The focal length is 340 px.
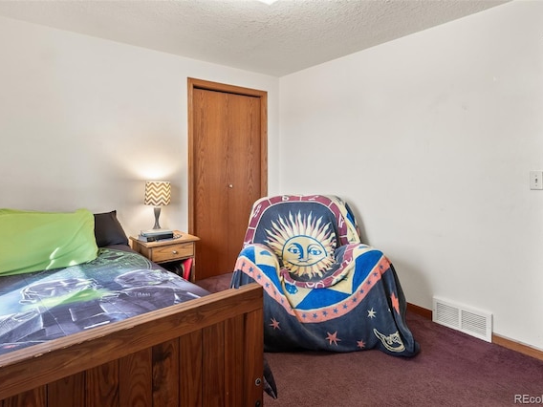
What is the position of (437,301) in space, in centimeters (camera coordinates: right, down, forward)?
(125, 74, 253)

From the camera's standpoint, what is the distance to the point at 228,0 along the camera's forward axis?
6.87ft

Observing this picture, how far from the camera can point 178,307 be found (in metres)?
0.95

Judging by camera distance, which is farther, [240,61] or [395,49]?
[240,61]

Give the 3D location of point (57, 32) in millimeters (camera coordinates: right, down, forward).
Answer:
(-1627, -1300, 2554)

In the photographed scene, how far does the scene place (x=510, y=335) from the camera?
85.8 inches

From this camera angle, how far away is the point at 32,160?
2.50 metres

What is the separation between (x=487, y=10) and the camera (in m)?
2.19

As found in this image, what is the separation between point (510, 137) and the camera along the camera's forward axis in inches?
83.8

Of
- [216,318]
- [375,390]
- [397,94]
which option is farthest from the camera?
[397,94]

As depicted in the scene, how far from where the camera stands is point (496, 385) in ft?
5.90

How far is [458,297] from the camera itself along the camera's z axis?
2435 mm

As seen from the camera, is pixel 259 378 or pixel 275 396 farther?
pixel 275 396

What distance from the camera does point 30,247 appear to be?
78.7 inches

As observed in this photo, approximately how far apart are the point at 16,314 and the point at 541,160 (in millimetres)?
2833

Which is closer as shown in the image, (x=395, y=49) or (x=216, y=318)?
(x=216, y=318)

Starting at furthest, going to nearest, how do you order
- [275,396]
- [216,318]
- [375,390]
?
[375,390]
[275,396]
[216,318]

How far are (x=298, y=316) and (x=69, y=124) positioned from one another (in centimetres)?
227

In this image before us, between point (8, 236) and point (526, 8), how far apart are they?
11.1ft

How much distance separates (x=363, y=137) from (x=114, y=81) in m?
2.20

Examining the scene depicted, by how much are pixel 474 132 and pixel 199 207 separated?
2.48 meters

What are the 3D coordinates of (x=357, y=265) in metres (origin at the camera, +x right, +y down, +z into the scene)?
(0.54, 0.39, 2.13)

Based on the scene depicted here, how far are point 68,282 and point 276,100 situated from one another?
289 centimetres
